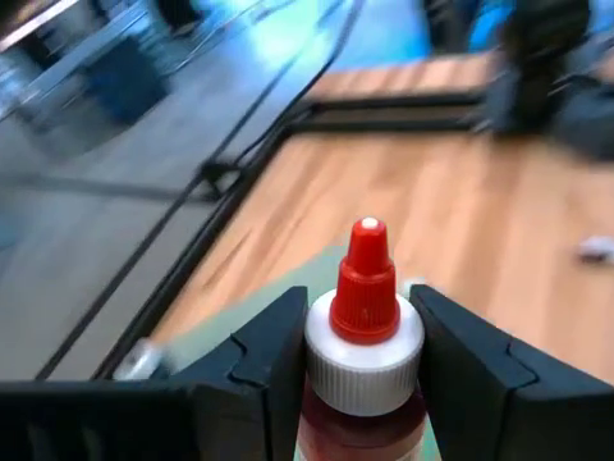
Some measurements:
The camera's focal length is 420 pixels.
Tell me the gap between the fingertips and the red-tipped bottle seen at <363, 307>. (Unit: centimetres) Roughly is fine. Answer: 3
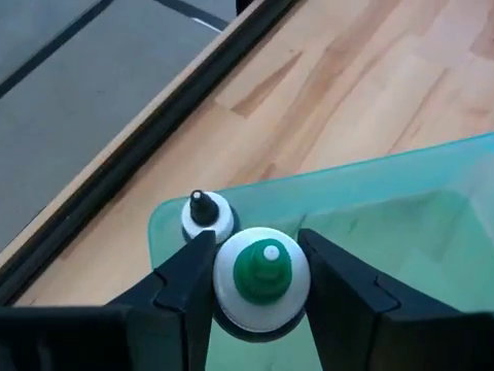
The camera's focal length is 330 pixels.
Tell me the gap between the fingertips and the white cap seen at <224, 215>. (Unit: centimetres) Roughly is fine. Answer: 7
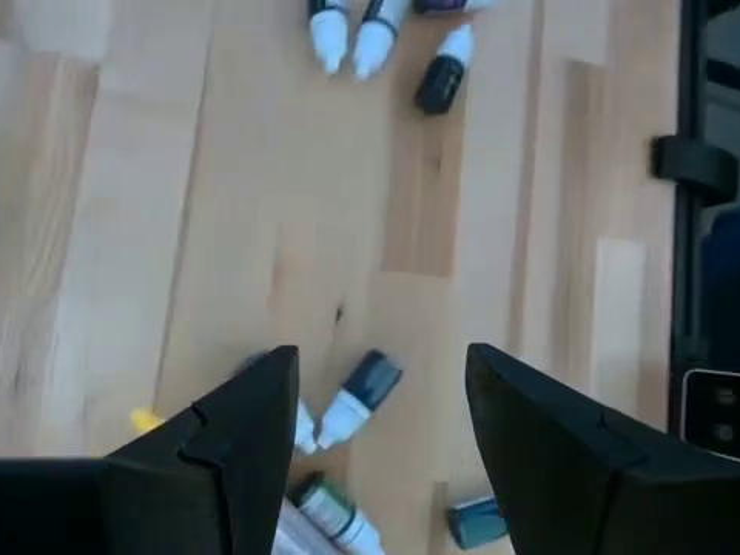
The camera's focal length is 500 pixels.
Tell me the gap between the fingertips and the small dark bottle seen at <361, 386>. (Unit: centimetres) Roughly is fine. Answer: 11
